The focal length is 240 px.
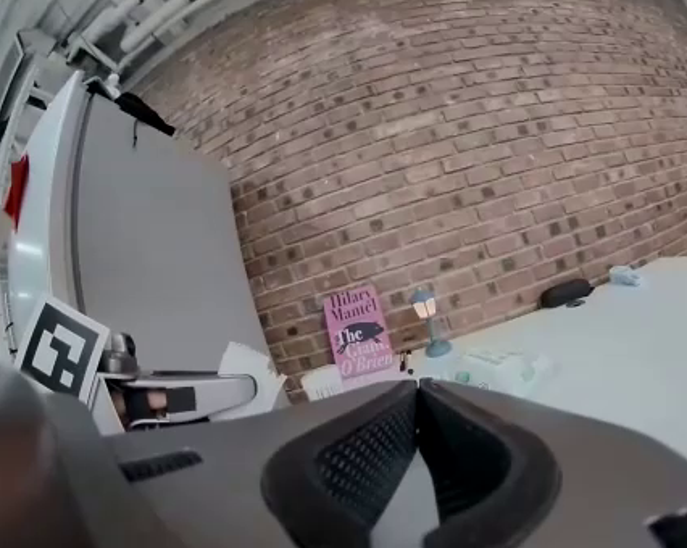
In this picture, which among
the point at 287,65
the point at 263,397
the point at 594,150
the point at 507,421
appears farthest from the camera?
the point at 287,65

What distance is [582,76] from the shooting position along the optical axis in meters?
0.467

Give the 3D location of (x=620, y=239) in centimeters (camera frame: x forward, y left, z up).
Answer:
(47.9, -91.6, 11.1)

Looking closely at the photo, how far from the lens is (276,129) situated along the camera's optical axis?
82.4 centimetres

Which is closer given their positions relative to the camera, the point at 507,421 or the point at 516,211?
the point at 507,421

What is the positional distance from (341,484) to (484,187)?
77.7 centimetres

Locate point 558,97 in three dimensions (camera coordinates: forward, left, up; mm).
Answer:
(516, -721, 646)

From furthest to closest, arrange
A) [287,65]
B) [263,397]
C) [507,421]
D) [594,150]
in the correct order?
[287,65] → [594,150] → [263,397] → [507,421]

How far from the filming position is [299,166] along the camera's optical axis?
799 mm

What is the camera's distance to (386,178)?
715 millimetres

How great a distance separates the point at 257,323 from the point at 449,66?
3.532 ft

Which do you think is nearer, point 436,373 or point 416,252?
point 436,373

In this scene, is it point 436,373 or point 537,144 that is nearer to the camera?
point 436,373

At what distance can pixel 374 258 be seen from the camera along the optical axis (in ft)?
2.411

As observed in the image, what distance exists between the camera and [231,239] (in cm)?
76.3

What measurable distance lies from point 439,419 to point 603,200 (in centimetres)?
96.5

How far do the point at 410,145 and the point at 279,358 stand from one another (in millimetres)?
828

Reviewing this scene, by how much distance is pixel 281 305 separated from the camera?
83.4 centimetres

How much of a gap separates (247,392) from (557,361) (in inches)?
19.00

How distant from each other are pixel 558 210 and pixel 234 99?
1299mm

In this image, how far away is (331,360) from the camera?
0.792 meters

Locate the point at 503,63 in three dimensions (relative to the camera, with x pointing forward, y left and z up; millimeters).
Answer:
(571, -525, 776)

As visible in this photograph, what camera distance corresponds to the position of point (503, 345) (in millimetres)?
484
